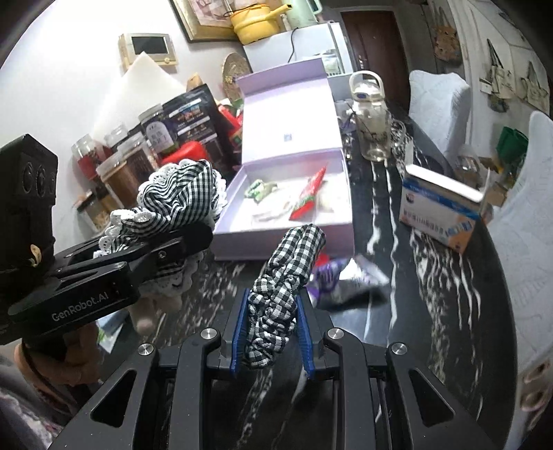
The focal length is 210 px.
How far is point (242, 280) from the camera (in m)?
0.300
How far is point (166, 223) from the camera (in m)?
0.116
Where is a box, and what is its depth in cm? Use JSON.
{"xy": [438, 205], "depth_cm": 20.8}
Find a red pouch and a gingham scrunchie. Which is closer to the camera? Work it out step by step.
Red pouch: pixel (306, 204), depth ≈ 32.8 cm
Gingham scrunchie: pixel (271, 299), depth ≈ 10.8 cm
Depths: 10.8 < 32.8
Answer: gingham scrunchie
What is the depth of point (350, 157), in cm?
46.3
